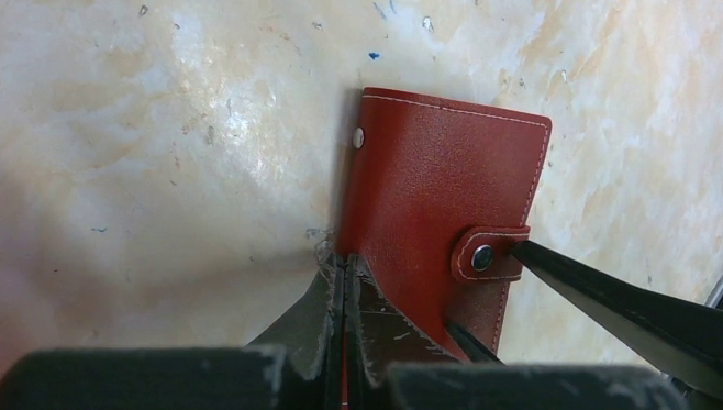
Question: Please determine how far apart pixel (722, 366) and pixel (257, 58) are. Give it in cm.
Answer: 14.3 cm

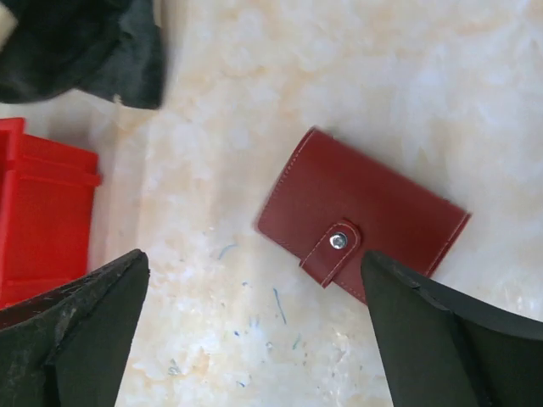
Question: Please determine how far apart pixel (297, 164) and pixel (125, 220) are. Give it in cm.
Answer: 17.1 cm

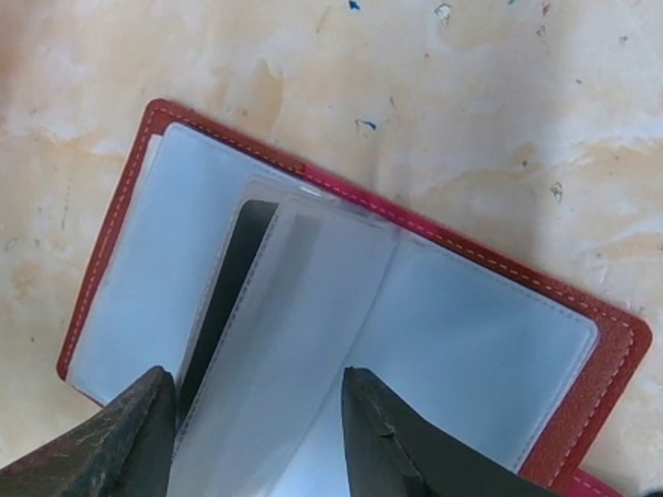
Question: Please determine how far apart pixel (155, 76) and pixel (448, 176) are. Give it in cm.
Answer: 10.1 cm

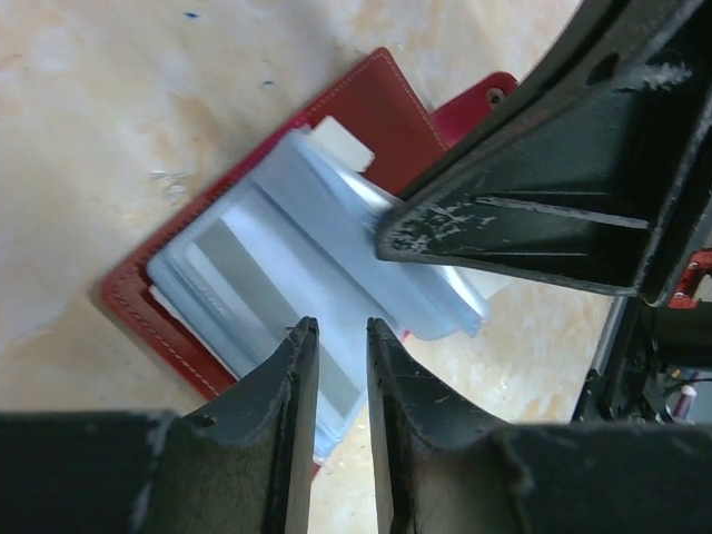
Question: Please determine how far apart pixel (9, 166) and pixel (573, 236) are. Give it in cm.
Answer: 16.5 cm

